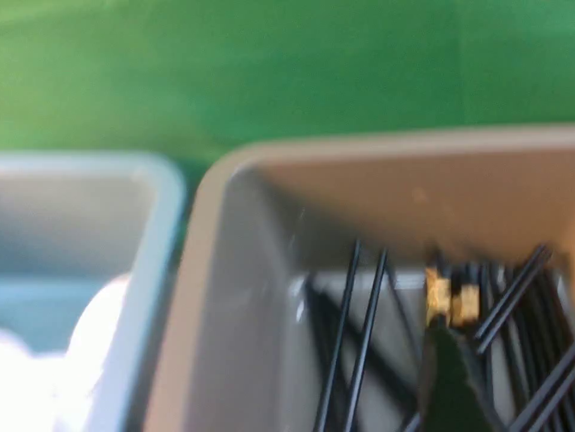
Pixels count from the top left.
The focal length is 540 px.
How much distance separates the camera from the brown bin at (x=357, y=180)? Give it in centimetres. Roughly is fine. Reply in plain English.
From the viewpoint of this photo, the brown bin at (x=357, y=180) is 29 centimetres away.
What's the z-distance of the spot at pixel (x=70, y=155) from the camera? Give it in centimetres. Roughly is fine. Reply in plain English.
In camera coordinates, the spot at pixel (x=70, y=155) has a depth of 31 centimetres.
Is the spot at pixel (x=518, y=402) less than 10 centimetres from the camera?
no
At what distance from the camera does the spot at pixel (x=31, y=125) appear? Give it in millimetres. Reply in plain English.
In camera coordinates, the spot at pixel (x=31, y=125) has a depth of 304 millimetres.
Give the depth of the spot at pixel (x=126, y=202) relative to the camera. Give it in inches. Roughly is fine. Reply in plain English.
The depth of the spot at pixel (x=126, y=202) is 12 inches.
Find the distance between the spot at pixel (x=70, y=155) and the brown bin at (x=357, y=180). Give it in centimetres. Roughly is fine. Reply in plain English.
As the crow flies, the spot at pixel (x=70, y=155) to the brown bin at (x=357, y=180) is 16 centimetres.
